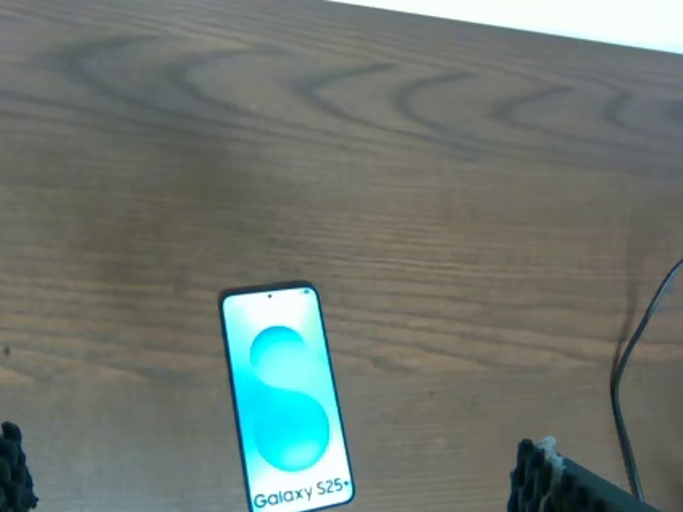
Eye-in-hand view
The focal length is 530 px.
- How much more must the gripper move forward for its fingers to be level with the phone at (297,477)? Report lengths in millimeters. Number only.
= 194
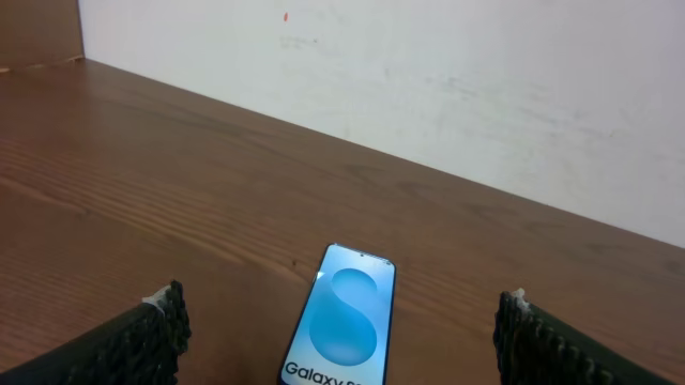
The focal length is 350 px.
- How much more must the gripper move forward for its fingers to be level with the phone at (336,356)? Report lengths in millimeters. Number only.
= 107
